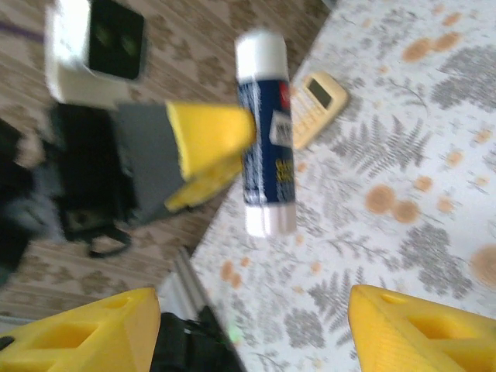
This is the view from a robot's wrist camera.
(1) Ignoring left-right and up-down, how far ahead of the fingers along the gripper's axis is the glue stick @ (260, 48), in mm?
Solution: 75 millimetres
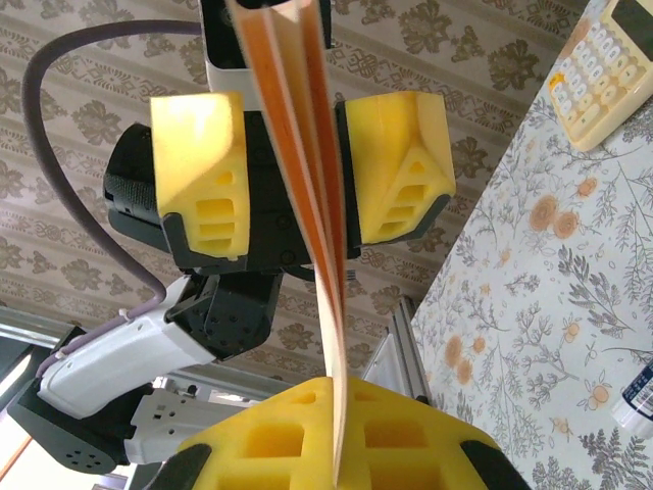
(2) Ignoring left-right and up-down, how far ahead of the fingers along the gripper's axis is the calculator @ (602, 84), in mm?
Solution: 313 millimetres
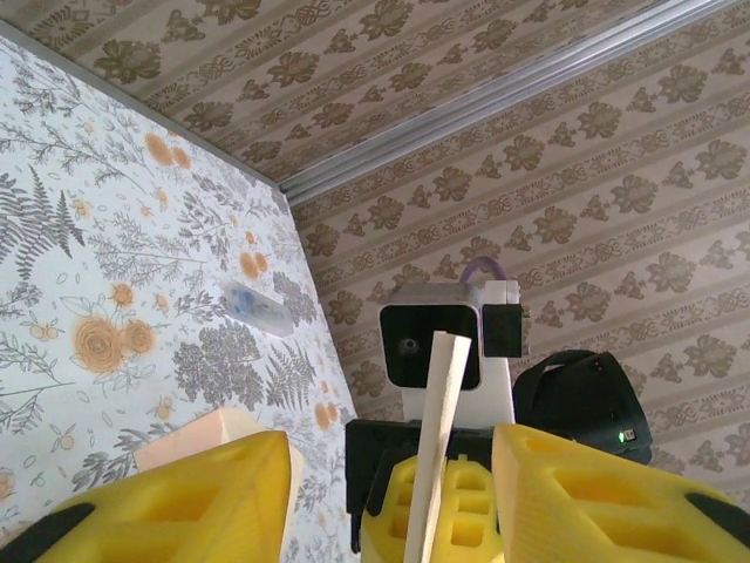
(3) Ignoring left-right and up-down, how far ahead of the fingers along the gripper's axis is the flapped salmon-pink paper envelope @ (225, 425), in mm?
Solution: 276 millimetres
